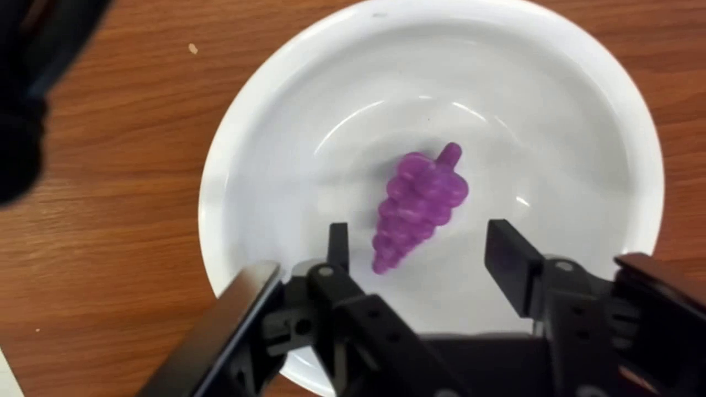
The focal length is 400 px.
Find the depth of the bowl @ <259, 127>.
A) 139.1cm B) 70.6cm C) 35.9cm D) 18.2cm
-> D) 18.2cm
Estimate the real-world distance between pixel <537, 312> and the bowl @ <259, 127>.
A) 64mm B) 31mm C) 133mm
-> C) 133mm
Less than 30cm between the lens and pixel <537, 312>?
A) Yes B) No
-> A) Yes
